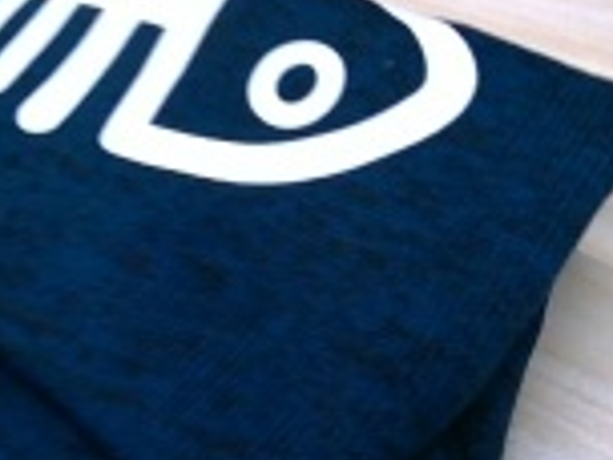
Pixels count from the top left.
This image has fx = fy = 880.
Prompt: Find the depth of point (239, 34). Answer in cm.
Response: 19.3 centimetres.

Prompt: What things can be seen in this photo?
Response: A dark blue piece of fabric with a white printed design, lying on a pale wood-look surface.

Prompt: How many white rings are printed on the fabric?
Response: One ring.

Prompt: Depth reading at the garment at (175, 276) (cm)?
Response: 16.2 centimetres.

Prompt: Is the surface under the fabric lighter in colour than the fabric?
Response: Yes, it is lighter.

